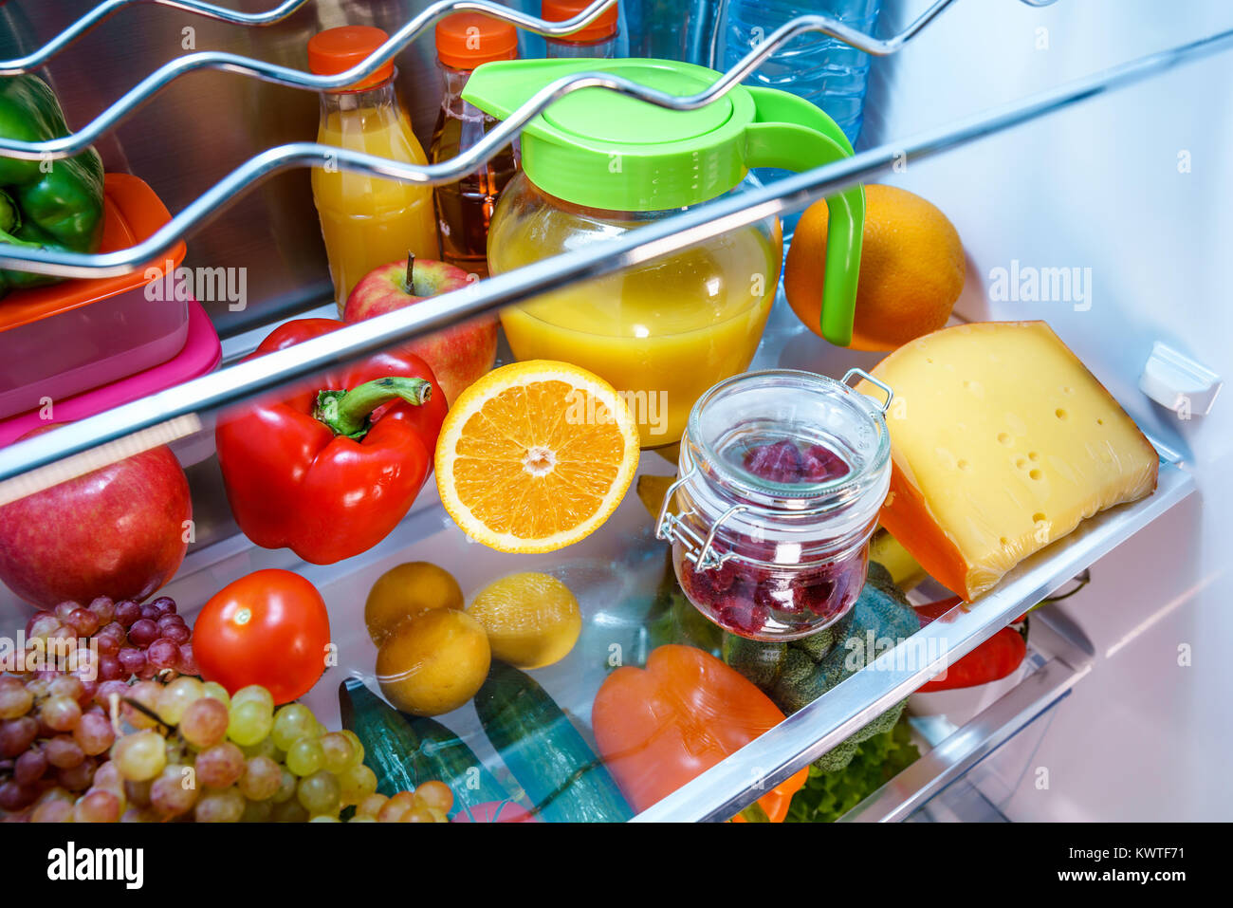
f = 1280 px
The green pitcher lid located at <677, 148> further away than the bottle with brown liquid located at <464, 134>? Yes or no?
no
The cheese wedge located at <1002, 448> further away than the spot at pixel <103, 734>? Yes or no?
yes
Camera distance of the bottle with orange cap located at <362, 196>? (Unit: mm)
About 676 millimetres.
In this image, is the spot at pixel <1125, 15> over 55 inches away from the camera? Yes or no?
no
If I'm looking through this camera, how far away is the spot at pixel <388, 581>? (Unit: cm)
About 64.0 centimetres from the camera.
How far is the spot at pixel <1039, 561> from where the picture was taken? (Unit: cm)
About 63.2 centimetres from the camera.
